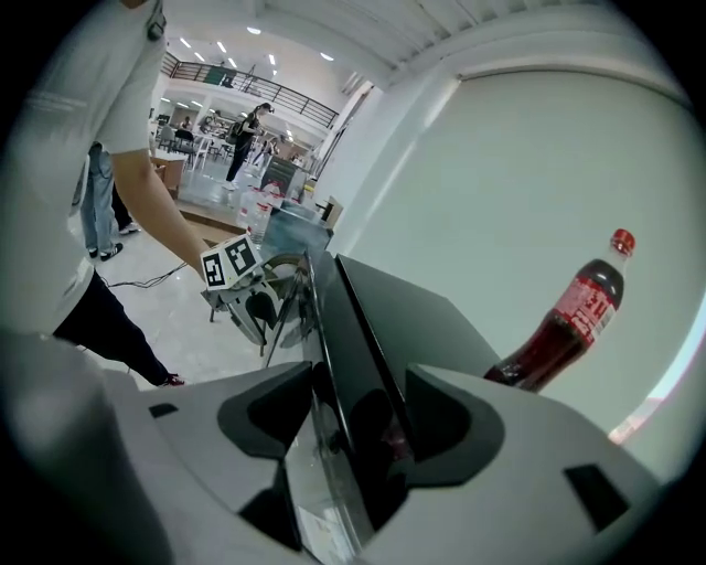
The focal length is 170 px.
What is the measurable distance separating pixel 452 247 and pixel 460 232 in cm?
8.1

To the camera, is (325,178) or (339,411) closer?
(339,411)

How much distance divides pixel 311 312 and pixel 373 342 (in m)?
0.058

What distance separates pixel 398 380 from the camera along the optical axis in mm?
117

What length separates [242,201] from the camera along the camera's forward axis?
1.661 metres

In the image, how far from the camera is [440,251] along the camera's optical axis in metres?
0.755

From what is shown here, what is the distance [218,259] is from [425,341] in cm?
30.8

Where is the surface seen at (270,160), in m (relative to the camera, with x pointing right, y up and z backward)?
(-1.355, 1.921, -2.061)

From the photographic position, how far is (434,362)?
14.7 cm

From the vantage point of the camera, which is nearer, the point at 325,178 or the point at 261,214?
the point at 261,214

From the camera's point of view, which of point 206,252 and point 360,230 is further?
point 360,230

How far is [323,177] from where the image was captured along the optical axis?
2649 mm

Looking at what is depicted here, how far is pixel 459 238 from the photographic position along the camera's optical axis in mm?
680

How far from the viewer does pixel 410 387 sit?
0.095 metres

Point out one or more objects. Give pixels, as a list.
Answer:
- cola bottle [574,321]

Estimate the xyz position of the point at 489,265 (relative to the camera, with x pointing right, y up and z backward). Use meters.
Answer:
(0.514, 0.073, -0.552)

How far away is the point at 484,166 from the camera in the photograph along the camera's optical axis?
594mm

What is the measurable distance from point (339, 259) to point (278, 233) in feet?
3.966
